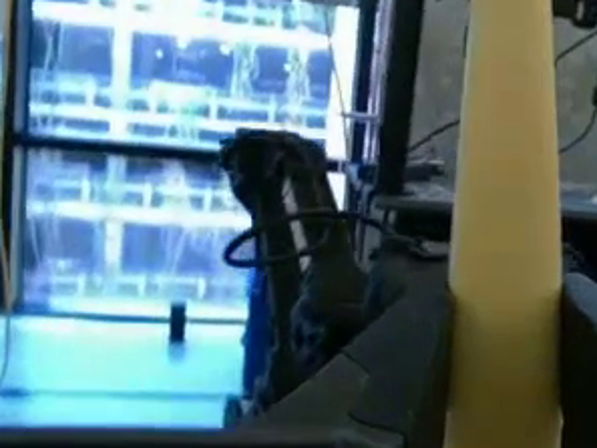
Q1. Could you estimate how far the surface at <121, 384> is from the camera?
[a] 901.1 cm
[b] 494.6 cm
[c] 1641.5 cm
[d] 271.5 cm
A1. d

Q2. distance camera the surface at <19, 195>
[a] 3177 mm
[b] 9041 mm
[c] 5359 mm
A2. a

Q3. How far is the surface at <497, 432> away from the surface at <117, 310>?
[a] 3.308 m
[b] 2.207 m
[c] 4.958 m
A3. a

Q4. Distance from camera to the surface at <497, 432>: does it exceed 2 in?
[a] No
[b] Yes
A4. b

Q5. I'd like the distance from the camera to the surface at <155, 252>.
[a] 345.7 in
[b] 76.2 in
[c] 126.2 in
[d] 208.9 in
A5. c

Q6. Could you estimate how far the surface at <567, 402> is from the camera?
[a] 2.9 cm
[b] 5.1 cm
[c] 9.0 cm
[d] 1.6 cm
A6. c

